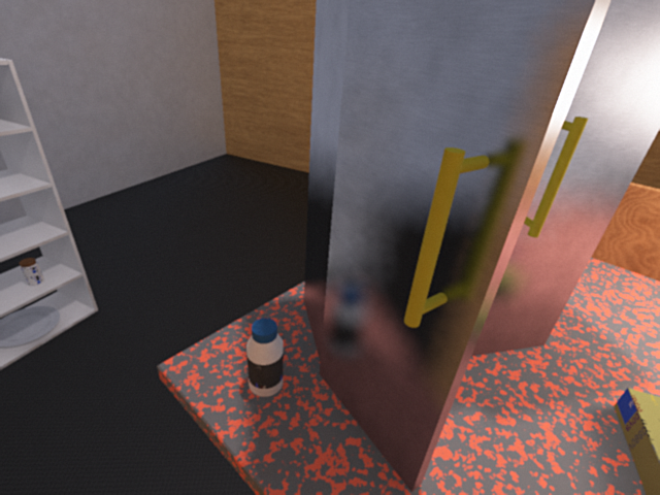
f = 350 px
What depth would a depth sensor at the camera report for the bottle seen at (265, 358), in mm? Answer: 414 millimeters
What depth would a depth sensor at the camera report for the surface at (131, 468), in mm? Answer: 1170 millimeters
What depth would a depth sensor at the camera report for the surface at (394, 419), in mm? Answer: 356 millimeters
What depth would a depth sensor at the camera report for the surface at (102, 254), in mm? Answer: 2216 millimeters
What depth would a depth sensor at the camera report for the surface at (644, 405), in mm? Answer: 432 millimeters
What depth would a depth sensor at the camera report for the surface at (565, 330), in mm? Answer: 597 millimeters
